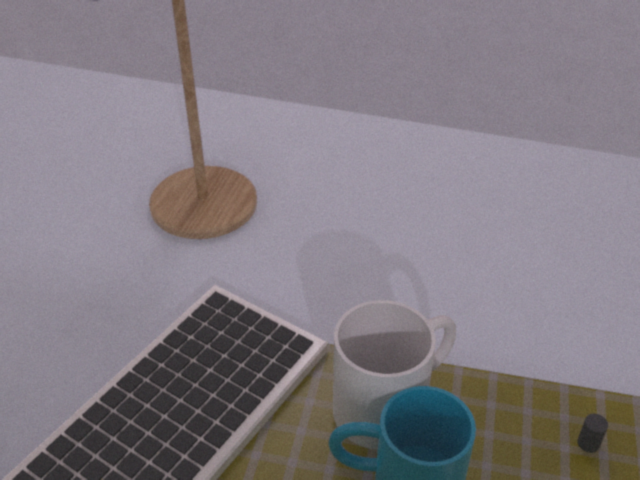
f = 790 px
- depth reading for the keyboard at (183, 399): 0.643 meters
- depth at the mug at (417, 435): 0.616 meters
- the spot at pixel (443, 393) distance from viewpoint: 0.575 meters
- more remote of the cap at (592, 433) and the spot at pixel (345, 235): the spot at pixel (345, 235)
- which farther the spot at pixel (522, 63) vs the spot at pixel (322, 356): the spot at pixel (522, 63)
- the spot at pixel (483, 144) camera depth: 0.944 meters
